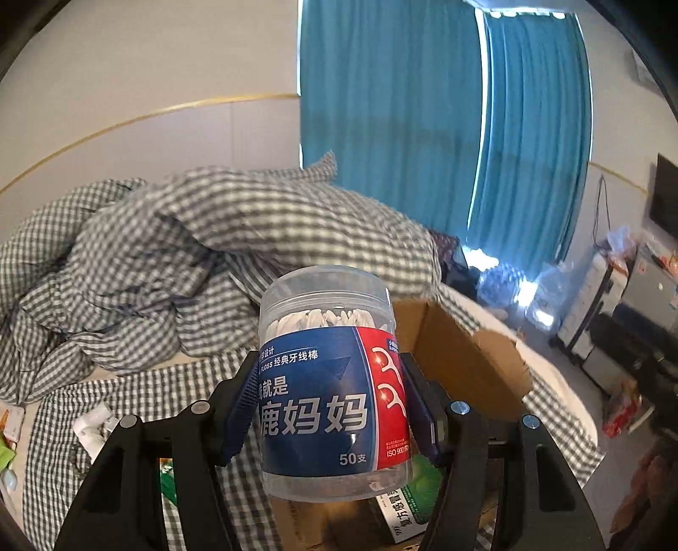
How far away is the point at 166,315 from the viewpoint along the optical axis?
42.9 cm

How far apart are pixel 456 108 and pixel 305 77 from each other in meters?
1.176

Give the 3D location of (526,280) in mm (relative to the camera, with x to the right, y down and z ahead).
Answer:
(1505, -73, 1585)

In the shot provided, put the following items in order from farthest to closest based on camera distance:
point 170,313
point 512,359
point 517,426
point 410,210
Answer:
1. point 410,210
2. point 170,313
3. point 512,359
4. point 517,426

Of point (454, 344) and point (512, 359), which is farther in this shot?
point (454, 344)

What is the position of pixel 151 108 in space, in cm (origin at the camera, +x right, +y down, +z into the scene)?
(-80.9, -82.8, 75.9)

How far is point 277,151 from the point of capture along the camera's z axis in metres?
1.153

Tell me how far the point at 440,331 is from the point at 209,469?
14.16 inches

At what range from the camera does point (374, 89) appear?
118.2cm

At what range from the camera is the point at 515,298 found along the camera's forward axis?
1576 mm

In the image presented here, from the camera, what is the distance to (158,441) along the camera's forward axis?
5.9 cm

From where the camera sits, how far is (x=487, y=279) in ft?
5.111

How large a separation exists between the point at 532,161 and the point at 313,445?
2270 mm

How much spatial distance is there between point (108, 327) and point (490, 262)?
8.260 feet

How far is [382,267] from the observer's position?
349 millimetres

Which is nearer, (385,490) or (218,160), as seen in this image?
(385,490)

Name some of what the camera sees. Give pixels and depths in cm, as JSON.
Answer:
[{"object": "cardboard box", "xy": [466, 352], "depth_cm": 30.1}, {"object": "floss jar", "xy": [333, 382], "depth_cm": 8.1}]

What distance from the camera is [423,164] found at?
161.8 cm
